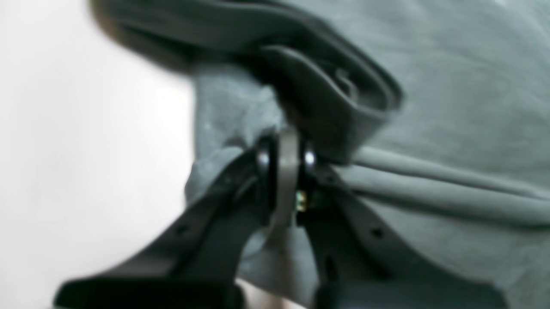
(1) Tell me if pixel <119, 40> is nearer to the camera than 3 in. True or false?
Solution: False.
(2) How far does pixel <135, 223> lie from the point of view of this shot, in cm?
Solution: Somewhere near 12.8 cm.
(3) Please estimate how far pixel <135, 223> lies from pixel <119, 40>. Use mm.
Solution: That's roughly 100 mm.
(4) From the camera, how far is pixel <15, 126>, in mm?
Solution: Somewhere near 120 mm.
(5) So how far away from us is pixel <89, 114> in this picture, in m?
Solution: Around 0.122 m.
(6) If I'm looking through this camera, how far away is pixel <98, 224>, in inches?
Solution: Roughly 4.9 in from the viewpoint.
